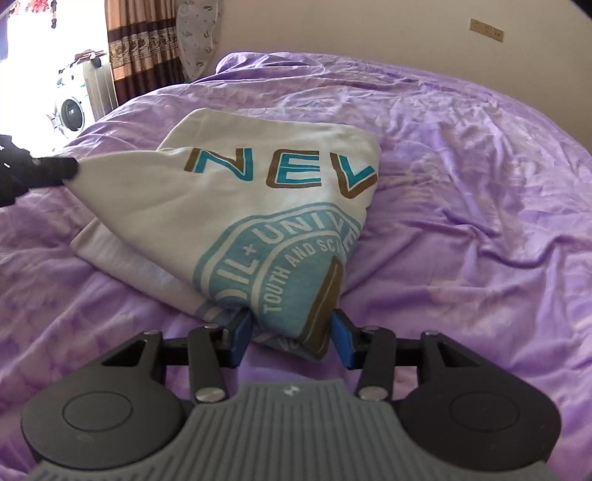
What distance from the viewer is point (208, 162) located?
0.724ft

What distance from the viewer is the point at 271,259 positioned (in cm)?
15.1

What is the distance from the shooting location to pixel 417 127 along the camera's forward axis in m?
0.422

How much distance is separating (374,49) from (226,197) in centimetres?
180.3

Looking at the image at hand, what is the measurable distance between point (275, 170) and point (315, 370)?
0.193 m

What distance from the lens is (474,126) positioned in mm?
460

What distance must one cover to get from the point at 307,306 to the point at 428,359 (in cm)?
7.3

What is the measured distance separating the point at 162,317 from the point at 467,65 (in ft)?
6.582

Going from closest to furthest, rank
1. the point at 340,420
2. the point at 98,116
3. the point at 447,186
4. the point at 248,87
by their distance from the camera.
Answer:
the point at 340,420 < the point at 447,186 < the point at 248,87 < the point at 98,116

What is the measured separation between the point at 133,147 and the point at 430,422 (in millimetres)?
432

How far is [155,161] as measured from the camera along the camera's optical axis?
0.592 feet

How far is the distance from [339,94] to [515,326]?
56.4cm

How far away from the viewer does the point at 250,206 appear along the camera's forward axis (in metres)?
0.186

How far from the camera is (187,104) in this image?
444 millimetres

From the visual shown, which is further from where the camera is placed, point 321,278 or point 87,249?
point 87,249

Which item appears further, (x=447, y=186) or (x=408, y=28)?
(x=408, y=28)

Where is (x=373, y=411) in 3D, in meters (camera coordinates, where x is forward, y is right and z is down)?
(0.050, 0.017, 0.034)

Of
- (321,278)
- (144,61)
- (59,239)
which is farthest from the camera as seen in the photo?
(144,61)

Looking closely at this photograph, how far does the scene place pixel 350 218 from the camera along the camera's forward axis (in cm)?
22.6

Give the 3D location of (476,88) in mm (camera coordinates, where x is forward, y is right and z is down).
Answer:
(767, 717, -624)

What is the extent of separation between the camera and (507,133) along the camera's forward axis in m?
0.457

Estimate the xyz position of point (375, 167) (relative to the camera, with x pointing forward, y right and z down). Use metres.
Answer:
(0.298, 0.095, -0.093)

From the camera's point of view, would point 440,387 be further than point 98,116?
No
